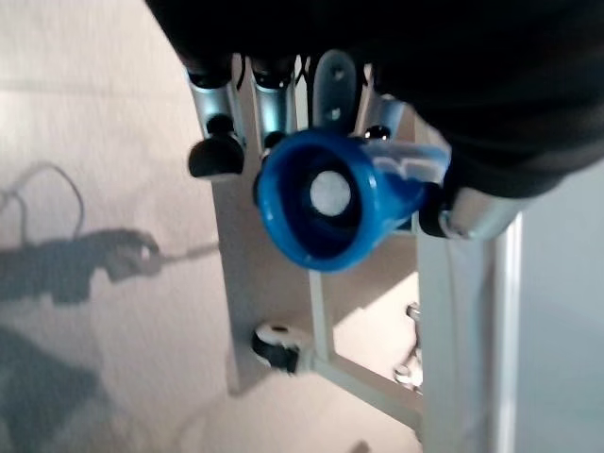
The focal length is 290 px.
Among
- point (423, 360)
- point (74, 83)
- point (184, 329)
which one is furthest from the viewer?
point (184, 329)

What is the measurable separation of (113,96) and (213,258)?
0.930 ft

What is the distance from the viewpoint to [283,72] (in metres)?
0.10

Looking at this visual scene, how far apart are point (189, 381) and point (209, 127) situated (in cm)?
56.5

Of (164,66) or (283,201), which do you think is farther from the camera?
(164,66)

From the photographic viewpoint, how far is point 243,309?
60.9 cm

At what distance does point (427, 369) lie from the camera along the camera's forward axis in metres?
0.20

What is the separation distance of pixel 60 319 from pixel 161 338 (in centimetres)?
14.5

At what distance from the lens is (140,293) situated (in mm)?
473

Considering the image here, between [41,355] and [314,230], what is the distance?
0.51m

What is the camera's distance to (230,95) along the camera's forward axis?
10.7 cm

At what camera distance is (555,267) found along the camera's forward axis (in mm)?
152

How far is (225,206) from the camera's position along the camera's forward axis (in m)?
0.55

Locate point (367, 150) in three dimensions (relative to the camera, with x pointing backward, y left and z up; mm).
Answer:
(-65, -13, 20)

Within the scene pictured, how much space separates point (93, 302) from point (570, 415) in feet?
1.73

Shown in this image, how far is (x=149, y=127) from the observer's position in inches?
17.72

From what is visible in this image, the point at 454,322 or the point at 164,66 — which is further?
the point at 164,66

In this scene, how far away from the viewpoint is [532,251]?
0.514 ft

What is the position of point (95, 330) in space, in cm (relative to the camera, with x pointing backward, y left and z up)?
(-43.9, 31.3, -12.9)

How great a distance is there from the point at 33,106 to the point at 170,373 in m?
0.44

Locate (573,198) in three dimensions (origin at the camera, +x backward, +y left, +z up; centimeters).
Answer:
(-14.3, -12.7, 2.1)

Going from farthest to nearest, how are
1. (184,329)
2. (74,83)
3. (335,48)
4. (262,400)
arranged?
1. (262,400)
2. (184,329)
3. (74,83)
4. (335,48)

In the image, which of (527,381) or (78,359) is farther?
(78,359)
